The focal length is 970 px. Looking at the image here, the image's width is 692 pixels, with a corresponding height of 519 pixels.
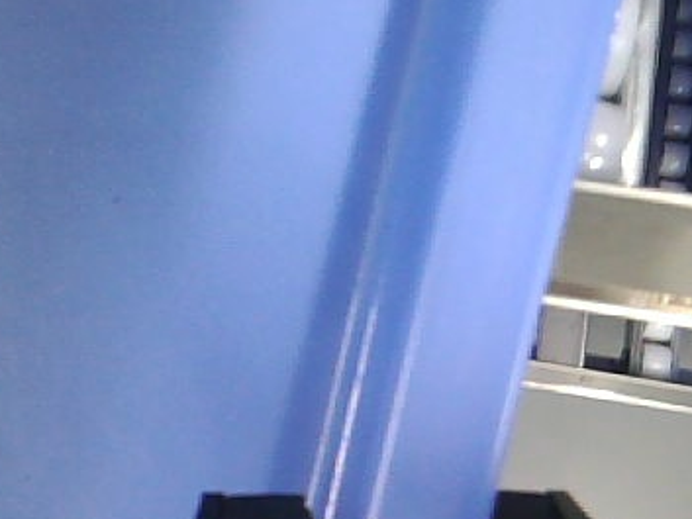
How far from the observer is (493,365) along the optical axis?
0.371ft

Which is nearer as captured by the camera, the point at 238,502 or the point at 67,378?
the point at 238,502

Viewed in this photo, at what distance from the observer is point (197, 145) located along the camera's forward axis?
16.9 centimetres

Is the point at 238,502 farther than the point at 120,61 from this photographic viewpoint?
No

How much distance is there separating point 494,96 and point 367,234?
0.040 m

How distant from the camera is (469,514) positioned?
0.335 ft

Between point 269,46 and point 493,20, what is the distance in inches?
2.35

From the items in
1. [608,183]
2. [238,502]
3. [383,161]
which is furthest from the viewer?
[608,183]

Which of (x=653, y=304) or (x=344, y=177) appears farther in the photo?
(x=653, y=304)

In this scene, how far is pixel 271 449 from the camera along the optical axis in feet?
0.518

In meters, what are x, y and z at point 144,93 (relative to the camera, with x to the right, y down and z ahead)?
(-0.035, -0.029, 0.171)

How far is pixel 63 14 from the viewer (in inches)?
6.77

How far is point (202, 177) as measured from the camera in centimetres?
16.8

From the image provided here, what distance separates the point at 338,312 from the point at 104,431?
4.3 centimetres

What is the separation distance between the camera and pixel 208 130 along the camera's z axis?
0.557 ft

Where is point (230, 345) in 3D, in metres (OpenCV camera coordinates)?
(-0.019, 0.014, 0.162)

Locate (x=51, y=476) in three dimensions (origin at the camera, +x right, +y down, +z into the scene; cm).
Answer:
(-4.8, 3.6, 16.0)

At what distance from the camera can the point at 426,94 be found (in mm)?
143

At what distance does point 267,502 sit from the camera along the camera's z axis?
0.342 ft

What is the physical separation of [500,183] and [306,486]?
0.210 feet

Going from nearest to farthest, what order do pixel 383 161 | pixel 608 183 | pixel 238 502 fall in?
pixel 238 502 < pixel 383 161 < pixel 608 183

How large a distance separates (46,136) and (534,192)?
0.091 m
